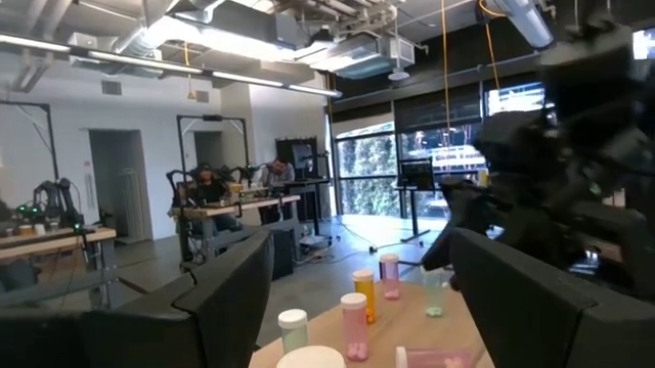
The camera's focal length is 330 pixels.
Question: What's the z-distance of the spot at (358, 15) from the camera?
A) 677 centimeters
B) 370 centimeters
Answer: B

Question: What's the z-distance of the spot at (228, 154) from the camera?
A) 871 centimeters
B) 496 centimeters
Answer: B

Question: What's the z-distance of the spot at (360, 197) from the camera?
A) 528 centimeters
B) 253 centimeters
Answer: A

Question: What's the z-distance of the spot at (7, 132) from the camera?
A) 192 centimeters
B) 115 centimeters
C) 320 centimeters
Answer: C

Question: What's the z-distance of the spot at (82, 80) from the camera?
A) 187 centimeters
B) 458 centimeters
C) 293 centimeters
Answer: B

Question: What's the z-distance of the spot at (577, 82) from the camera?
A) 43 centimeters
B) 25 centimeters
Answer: B

